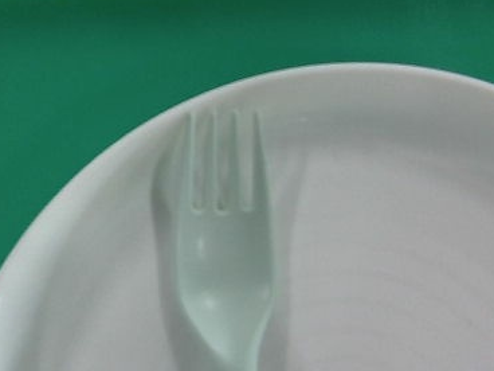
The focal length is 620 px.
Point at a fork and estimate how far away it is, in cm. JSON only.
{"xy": [223, 261], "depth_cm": 15.1}
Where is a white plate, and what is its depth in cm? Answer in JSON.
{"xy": [438, 338], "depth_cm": 15.3}
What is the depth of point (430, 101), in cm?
14.5
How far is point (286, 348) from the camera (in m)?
0.15
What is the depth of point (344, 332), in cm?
15.2
